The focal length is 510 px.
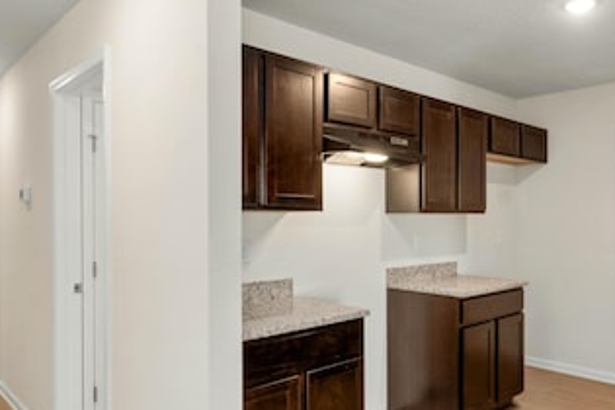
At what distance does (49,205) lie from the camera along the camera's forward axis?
131 inches

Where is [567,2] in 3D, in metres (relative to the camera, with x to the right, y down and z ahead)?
(1.37, -1.06, 2.53)

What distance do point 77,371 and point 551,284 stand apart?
3.64 metres

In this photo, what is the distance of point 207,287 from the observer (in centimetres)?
180

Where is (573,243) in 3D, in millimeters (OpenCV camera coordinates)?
(2318, 331, 4117)

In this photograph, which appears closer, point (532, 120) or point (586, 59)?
point (586, 59)

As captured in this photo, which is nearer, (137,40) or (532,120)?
(137,40)

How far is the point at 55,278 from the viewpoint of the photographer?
3.24m

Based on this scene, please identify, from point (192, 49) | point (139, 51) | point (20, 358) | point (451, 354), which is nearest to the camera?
point (192, 49)

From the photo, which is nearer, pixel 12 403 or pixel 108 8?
pixel 108 8

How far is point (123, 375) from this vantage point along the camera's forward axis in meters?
2.42

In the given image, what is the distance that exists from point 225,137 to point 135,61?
72cm

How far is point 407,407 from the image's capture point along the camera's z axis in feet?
11.0

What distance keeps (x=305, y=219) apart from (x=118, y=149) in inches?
43.9

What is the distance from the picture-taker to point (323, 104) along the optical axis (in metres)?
2.73

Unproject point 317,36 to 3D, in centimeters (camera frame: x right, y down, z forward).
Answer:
(9, -103, 325)

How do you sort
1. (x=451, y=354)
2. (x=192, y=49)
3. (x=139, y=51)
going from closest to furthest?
(x=192, y=49) < (x=139, y=51) < (x=451, y=354)

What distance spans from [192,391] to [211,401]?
0.37ft

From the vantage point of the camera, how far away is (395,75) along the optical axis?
364 cm

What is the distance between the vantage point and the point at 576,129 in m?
4.13

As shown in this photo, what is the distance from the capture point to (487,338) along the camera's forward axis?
3205 mm

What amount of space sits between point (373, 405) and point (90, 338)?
5.90 feet

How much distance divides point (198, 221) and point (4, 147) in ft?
10.3
